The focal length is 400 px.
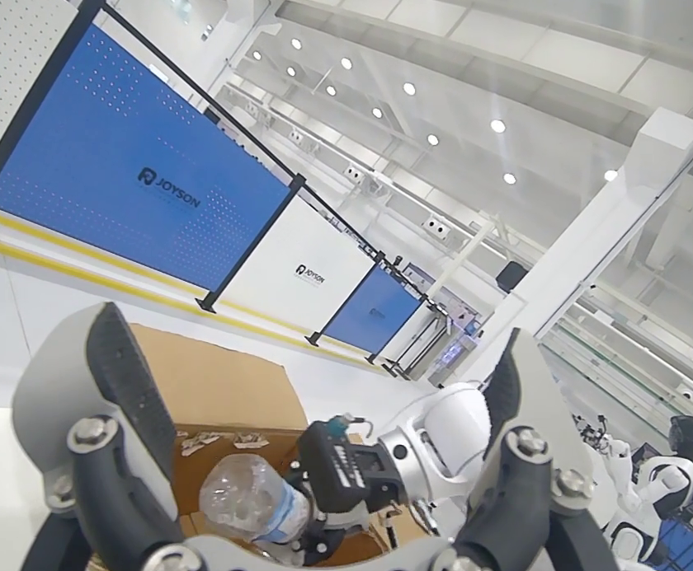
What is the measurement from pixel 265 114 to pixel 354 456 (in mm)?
10243

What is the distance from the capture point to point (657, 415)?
7944 mm

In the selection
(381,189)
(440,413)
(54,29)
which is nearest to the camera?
(440,413)

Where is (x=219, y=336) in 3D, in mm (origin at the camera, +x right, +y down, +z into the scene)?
(-862, 349, 2635)

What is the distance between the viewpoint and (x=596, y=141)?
7616mm

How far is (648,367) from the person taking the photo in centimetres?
815.3

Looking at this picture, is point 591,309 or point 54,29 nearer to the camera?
point 54,29

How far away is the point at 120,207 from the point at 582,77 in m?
7.577

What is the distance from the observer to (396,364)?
18.503 feet

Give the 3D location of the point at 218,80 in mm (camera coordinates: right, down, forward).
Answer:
(-3100, -4978, 9558)

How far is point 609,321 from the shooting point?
8523 mm

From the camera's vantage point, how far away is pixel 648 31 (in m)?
6.183

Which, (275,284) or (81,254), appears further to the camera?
(275,284)

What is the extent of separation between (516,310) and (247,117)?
24.124 ft

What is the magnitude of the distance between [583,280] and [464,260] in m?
2.604

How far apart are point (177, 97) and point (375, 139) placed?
26.941 feet

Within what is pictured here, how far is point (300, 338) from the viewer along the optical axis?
12.492 feet

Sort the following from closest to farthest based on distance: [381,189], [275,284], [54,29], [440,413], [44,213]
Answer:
[440,413] < [54,29] < [44,213] < [275,284] < [381,189]

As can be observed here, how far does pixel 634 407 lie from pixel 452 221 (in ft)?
17.716

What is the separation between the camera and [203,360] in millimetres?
482

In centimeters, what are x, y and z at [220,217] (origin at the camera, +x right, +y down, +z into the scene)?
(-79.0, -42.9, 247.0)

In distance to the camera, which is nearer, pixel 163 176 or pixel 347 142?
pixel 163 176

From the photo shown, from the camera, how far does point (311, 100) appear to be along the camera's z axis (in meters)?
9.844
